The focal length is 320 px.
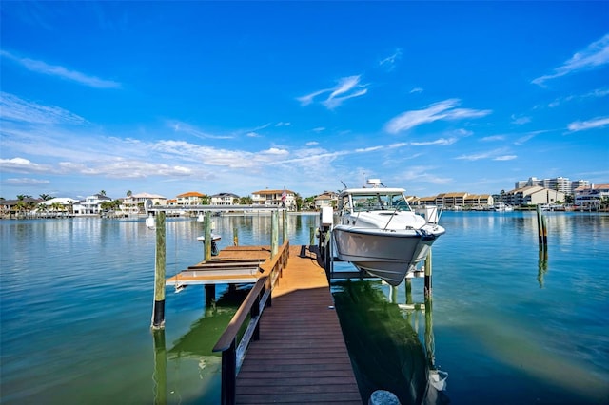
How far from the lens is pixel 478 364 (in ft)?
24.5

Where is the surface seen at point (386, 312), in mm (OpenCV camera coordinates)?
(3039, 4058, 11719)

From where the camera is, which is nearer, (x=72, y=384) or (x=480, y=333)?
(x=72, y=384)

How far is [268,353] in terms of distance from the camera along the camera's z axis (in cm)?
545

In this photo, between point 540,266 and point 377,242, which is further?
point 540,266

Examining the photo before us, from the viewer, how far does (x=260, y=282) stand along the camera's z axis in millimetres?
6523

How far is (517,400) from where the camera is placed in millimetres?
6035

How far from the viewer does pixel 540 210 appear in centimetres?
2617

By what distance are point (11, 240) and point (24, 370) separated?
36116 millimetres

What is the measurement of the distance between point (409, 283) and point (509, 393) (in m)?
7.64

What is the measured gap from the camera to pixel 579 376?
685 centimetres

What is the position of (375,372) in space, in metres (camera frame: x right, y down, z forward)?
(1.64, 3.92, 7.33)

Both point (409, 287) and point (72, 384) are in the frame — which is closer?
point (72, 384)

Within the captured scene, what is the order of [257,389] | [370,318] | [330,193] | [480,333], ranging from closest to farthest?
[257,389] → [480,333] → [370,318] → [330,193]

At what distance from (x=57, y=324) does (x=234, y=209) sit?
7.03 metres

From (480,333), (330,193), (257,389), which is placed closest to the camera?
(257,389)

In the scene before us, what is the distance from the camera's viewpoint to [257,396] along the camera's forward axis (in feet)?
13.9

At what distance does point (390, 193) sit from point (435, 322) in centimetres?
462

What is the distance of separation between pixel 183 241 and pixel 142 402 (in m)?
28.5

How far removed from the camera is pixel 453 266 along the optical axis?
19406 mm

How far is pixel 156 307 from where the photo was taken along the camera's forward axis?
31.0ft

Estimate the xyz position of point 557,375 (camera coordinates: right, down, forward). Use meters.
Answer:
(5.53, 3.78, 6.95)

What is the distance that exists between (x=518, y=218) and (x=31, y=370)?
9364 centimetres
